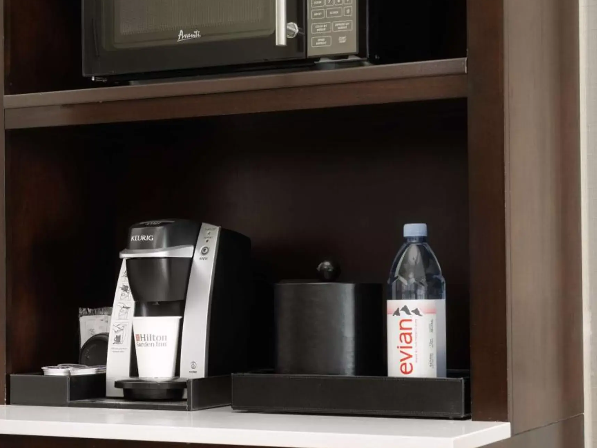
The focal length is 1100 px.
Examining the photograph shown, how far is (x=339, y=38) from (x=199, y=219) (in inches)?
22.3

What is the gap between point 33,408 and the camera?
1.63 m

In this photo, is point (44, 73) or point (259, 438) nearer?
point (259, 438)

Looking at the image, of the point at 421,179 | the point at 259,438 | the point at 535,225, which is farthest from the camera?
the point at 421,179

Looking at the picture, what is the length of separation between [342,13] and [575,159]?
1.59 feet

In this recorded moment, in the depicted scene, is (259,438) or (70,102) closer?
(259,438)

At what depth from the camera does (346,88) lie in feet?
5.08

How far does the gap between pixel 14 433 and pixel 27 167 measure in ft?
1.60

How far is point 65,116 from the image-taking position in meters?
1.68

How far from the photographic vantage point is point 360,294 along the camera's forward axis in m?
1.61

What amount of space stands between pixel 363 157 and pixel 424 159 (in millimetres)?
105

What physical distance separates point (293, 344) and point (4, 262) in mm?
478

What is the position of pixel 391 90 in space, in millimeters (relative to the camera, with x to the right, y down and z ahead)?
(125, -180, 1524)

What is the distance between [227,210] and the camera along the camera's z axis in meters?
1.99

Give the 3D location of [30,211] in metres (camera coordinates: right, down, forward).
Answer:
(-0.43, -0.02, 1.77)

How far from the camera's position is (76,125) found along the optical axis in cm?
169

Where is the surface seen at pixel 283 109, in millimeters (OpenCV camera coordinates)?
(-21, -161, 1569)

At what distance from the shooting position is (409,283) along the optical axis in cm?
158

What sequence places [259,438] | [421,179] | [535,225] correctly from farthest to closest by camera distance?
[421,179] > [535,225] > [259,438]

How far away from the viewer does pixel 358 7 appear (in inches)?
61.1

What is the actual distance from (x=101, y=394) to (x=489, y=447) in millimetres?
667

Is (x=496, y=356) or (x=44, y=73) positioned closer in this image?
(x=496, y=356)

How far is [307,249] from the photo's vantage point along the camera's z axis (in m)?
1.94
